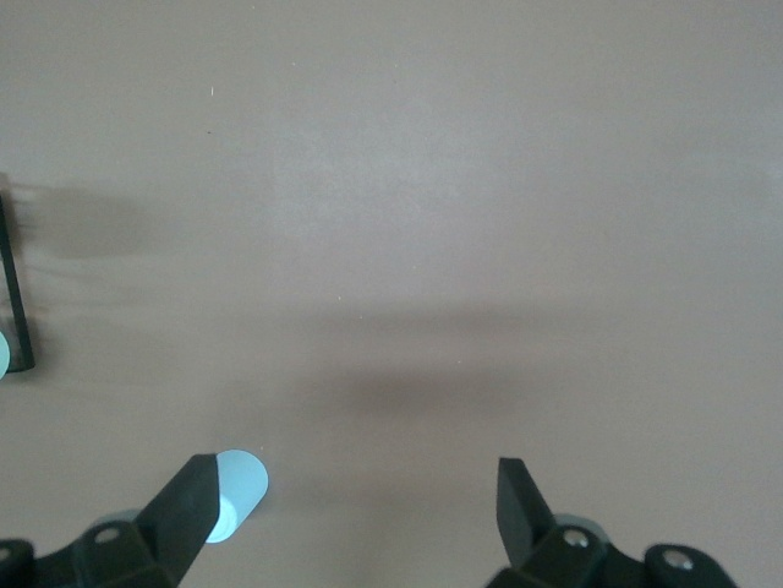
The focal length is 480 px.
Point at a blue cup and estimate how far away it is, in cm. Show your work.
Position in the image: (240, 489)
Edges: (235, 530), (245, 451)
Span in pixels = sqrt((245 - 235)**2 + (530 - 451)**2) = 80 px
Actual span ~ 9.1 cm
Depth = focal length * actual span / span in pixels = 480 * 9.1 / 80 = 54.6 cm
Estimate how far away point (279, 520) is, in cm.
57.5
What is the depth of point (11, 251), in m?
0.534
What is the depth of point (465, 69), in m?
0.503
